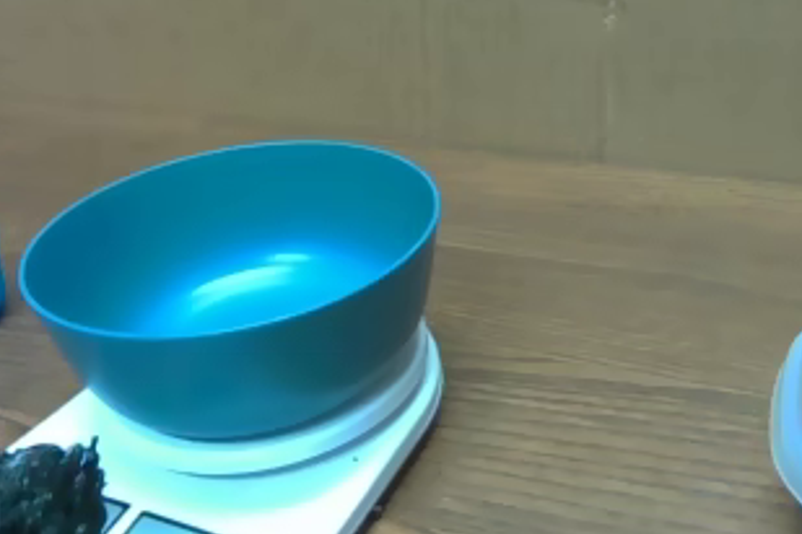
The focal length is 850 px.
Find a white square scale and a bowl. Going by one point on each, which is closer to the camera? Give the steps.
White square scale: pixel (232, 524), depth ≈ 30.7 cm
Bowl: pixel (221, 281), depth ≈ 41.9 cm
Compare the depths: 30.7 < 41.9
Answer: white square scale
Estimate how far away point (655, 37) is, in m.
0.61
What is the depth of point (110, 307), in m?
0.37
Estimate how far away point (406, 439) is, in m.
0.35
